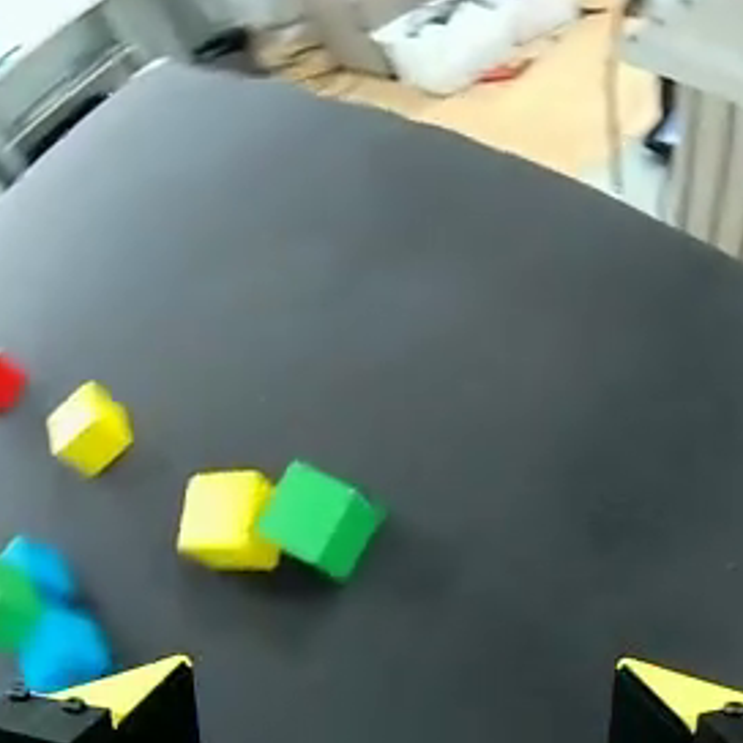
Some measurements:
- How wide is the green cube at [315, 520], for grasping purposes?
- The span of the green cube at [315, 520] from edge to edge is 3.8 cm.
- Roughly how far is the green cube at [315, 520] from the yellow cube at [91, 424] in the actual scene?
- The direct distance between the green cube at [315, 520] and the yellow cube at [91, 424] works out to 14.3 cm.
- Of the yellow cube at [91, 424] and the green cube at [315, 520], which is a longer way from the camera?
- Comparing the yellow cube at [91, 424] with the green cube at [315, 520], the object at greater depth is the yellow cube.
